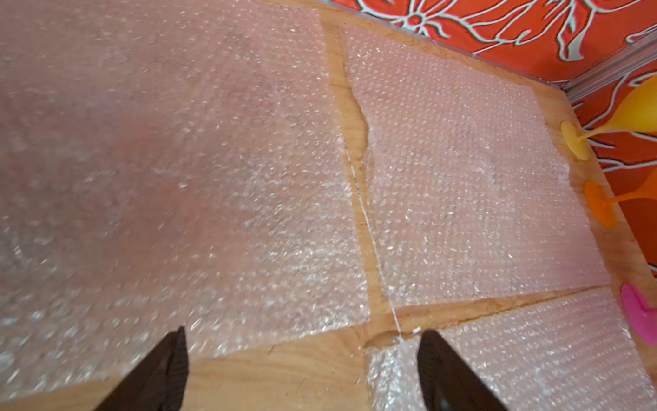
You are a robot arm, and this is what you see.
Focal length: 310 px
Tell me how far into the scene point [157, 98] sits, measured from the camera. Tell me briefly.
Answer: 22.8 cm, roughly.
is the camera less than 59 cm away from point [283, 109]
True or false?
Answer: true
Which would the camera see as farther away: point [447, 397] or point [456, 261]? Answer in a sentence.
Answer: I'd go with point [456, 261].
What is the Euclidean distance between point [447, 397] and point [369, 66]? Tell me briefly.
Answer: Around 35.3 cm.
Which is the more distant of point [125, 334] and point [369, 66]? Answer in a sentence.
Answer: Point [369, 66] sits farther back.
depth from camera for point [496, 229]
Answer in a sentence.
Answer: Point [496, 229] sits about 39.3 cm away.
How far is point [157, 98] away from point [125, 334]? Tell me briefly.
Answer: roughly 15.8 cm
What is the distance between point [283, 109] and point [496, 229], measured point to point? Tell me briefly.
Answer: Roughly 28.3 cm.
